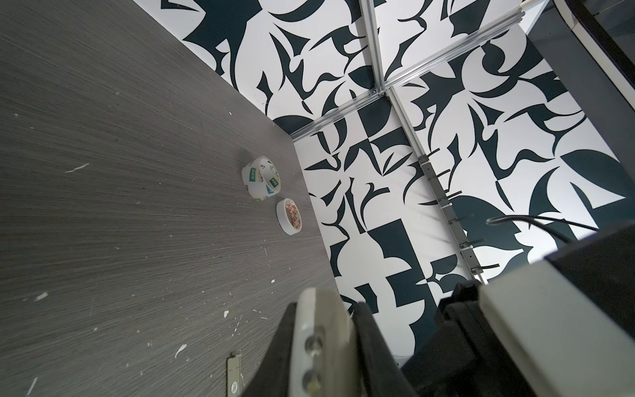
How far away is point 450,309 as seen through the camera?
5.11 inches

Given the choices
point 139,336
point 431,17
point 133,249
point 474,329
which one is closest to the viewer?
point 474,329

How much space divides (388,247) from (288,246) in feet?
1.340

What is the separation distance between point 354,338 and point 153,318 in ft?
0.892

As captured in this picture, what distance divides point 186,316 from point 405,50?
2.959 feet

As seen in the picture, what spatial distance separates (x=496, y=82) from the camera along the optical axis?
2.574 feet

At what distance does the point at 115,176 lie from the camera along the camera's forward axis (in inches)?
10.15

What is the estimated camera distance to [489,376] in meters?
0.105

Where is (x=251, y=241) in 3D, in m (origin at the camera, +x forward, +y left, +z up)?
(0.445, 0.148, -0.096)

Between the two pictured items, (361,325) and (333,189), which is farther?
(333,189)

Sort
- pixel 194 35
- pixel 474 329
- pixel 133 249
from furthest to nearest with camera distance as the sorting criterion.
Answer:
1. pixel 194 35
2. pixel 133 249
3. pixel 474 329

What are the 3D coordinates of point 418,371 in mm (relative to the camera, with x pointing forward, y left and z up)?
(114, -48, -88)

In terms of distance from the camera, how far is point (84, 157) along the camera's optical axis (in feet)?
0.776

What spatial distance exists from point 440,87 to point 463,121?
15.2cm

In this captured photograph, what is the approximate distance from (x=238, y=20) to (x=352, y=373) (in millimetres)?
644

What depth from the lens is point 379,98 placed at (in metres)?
0.913

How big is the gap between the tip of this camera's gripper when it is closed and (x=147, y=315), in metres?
0.249

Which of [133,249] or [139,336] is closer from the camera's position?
[139,336]

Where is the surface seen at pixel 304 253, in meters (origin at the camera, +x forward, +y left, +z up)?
(0.642, 0.061, -0.171)

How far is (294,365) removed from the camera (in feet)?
0.212

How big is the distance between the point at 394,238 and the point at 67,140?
808 millimetres

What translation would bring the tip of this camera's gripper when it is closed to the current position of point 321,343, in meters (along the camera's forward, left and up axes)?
(-0.029, 0.000, 0.008)

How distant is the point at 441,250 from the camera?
2.485 ft

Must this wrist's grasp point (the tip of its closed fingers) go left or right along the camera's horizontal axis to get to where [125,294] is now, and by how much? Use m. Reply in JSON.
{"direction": "left", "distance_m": 0.204}

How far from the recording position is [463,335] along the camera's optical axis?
11.7cm

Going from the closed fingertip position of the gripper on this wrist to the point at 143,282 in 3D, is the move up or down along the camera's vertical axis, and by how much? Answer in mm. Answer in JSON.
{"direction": "down", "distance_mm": 45}

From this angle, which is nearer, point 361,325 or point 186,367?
point 361,325
